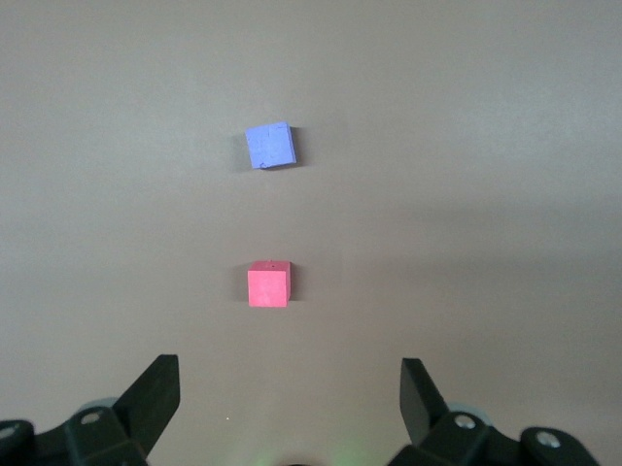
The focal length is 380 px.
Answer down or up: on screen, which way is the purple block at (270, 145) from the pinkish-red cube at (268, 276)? up
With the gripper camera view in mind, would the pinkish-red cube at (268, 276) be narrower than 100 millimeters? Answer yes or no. yes
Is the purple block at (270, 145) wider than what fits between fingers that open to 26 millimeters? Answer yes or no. yes
